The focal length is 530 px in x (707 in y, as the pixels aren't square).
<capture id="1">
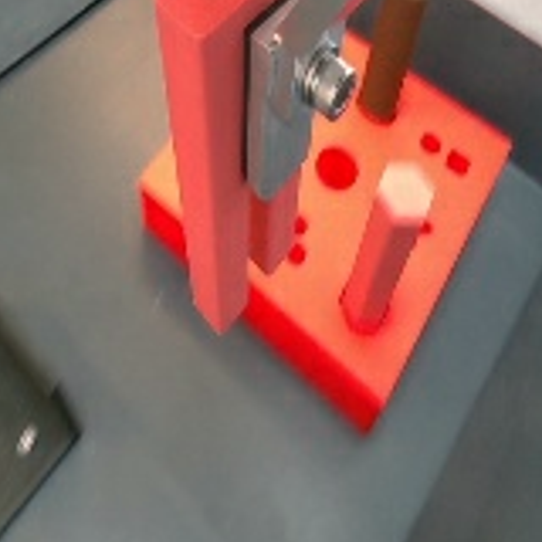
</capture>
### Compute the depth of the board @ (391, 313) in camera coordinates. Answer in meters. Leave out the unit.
0.398

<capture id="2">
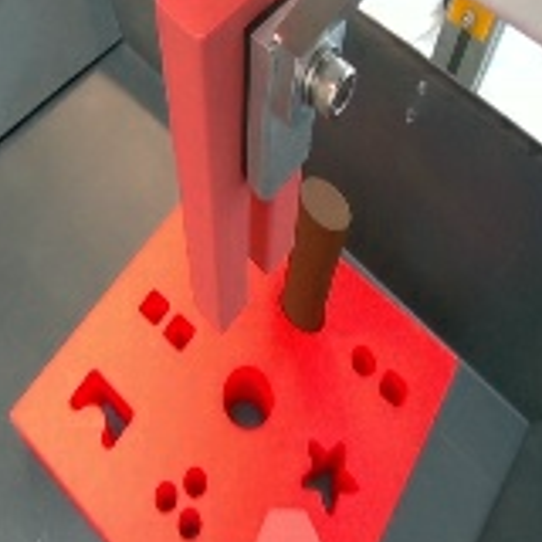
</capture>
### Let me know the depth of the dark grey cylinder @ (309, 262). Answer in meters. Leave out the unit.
0.343

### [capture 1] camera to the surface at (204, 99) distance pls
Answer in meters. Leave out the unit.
0.120

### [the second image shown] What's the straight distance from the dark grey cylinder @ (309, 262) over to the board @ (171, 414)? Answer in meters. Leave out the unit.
0.124

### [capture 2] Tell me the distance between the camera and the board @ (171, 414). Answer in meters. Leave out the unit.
0.364

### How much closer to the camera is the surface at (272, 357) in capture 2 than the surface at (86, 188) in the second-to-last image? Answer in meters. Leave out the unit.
0.086

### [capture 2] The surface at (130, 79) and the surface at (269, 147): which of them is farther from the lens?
surface at (130, 79)

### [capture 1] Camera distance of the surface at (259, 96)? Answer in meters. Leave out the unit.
0.123

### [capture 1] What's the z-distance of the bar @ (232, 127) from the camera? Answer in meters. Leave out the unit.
0.132

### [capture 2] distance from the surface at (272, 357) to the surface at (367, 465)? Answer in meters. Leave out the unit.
0.084

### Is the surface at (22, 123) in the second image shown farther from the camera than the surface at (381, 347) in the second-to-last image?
yep

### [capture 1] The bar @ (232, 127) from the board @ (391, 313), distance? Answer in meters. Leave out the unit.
0.287

